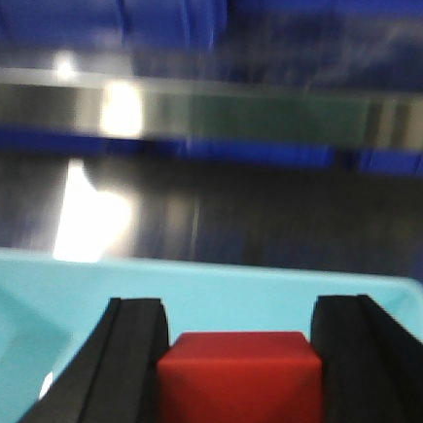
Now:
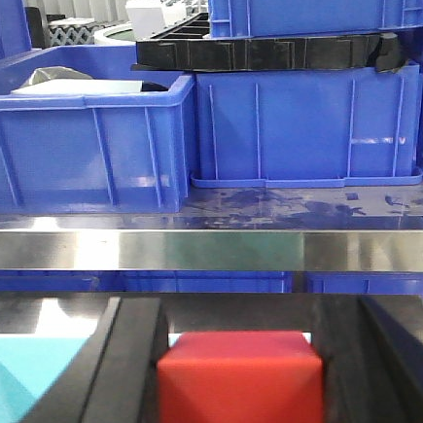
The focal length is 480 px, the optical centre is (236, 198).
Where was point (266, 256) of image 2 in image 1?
[330, 130]
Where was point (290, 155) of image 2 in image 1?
out of view
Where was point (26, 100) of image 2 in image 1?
out of view
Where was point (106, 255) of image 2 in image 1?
[120, 116]
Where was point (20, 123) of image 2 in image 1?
out of view
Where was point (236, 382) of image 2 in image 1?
moved
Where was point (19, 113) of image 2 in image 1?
out of view
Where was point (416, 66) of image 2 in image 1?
out of view
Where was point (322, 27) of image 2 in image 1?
out of view
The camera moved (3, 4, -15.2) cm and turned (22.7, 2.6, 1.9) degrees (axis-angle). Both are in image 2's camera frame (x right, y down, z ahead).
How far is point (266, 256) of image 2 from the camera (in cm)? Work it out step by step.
Same point in image 1: (330, 130)
Lens distortion: small
With the camera's turn undone = (330, 130) rotated by (-22.7, -2.6, -1.9) degrees = (310, 320)
Parallax in y = 320 - 256 = 64 px
Pixels from centre = 320 - 198 = 122 px
Depth = (focal length * move down - pixels from centre * move ahead) / parallax = (480 * 4 - 122 * (-15.2)) / 64 = (1920 - (-1854.4)) / 64 = 3774.4 / 64 = 59.0 cm
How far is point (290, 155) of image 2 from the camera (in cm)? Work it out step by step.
Same point in image 1: out of view, so can't triangulate
Depth by eye ~ 71.4 cm
